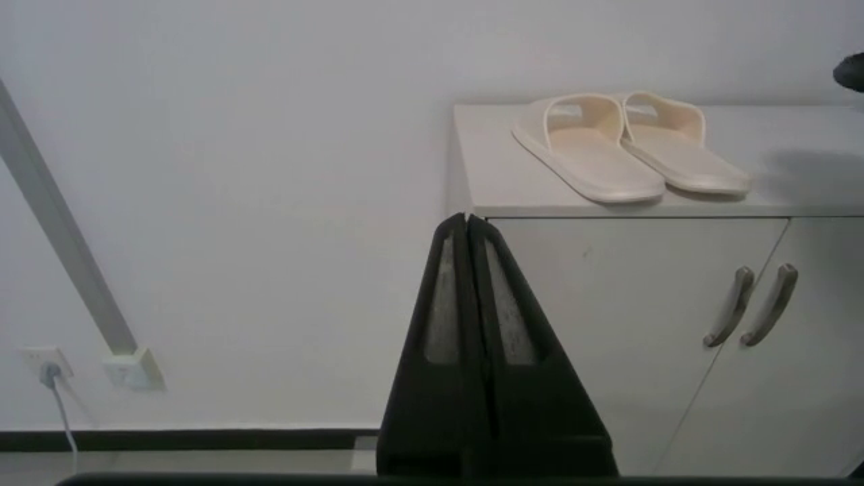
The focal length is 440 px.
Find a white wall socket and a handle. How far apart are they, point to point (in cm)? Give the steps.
White wall socket: at (130, 369), depth: about 57.3 cm
Handle: at (716, 338), depth: about 30.5 cm
Gap across the image: about 60.6 cm
Depth gap = 57.3 - 30.5 = 26.8 cm
Distance = sqrt(gap across the image^2 + depth gap^2) = sqrt(60.6^2 + 26.8^2) = 66.3 cm
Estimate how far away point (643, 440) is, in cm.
39.1
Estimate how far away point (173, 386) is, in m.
0.620
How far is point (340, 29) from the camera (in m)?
0.390
